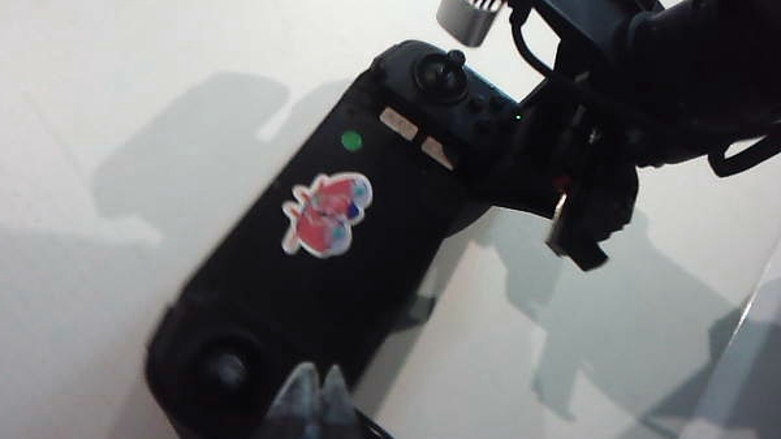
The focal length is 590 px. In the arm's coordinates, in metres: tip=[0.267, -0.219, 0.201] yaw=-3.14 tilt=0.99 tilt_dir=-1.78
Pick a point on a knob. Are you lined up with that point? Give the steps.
Knob: pixel (224, 370)
Spot straight below the gripper: (230, 418)
Error right in the image ≈ -0.005 m
Error up in the image ≈ 0.016 m
Image right, in the arm's axes = (cos(yaw), sin(yaw)) = (cos(-3.14), sin(-3.14)) = (-1.000, -0.002)
Image up, in the arm's axes = (-sin(yaw), cos(yaw)) = (0.002, -1.000)
Move = error right × image right + error up × image up = -0.005 × (-1.000, -0.002) + 0.016 × (0.002, -1.000) = (0.005, -0.016) m
Target = tip + move = (0.267, -0.219) + (0.005, -0.016) = (0.272, -0.235) m
Distance to move = √(0.005² + (-0.016)²) = 0.017 m
Lined up (within 0.02 m)? 0.017 < 0.02, so yes
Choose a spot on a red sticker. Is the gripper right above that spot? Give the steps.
Red sticker: pixel (327, 214)
Spot straight below the gripper: (230, 418)
Error right in the image ≈ 0.032 m
Error up in the image ≈ 0.085 m
Image right, in the arm's axes = (cos(yaw), sin(yaw)) = (cos(-3.14), sin(-3.14)) = (-1.000, -0.002)
Image up, in the arm's axes = (-sin(yaw), cos(yaw)) = (0.002, -1.000)
Move = error right × image right + error up × image up = 0.032 × (-1.000, -0.002) + 0.085 × (0.002, -1.000) = (-0.032, -0.085) m
Target = tip + move = (0.267, -0.219) + (-0.032, -0.085) = (0.235, -0.304) m
Distance to move = √((-0.032)² + (-0.085)²) = 0.091 m
Lined up (within 0.02 m)? 0.091 ≥ 0.02, so no
